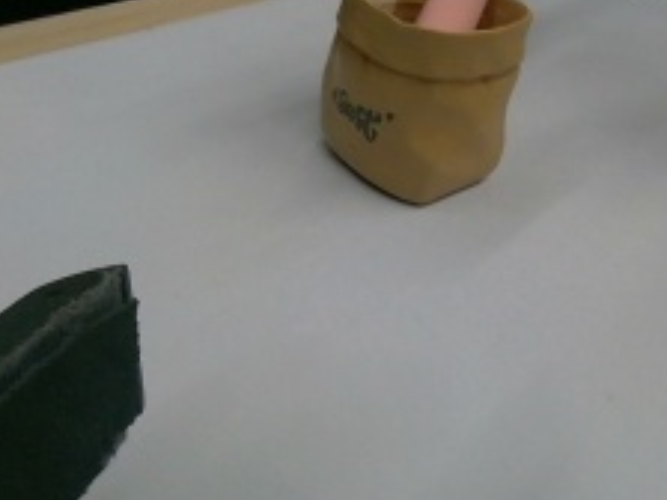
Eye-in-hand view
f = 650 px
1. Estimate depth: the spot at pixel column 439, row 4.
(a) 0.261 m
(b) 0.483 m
a
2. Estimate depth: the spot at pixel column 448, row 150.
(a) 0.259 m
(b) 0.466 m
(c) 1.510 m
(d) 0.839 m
a
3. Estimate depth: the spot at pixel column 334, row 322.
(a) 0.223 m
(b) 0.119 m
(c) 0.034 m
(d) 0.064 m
a
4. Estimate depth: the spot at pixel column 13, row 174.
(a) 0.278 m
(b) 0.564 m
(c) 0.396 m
a
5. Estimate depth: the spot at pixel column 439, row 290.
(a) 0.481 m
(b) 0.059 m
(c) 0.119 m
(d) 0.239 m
d
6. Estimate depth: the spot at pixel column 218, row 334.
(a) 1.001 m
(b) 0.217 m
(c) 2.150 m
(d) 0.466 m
b
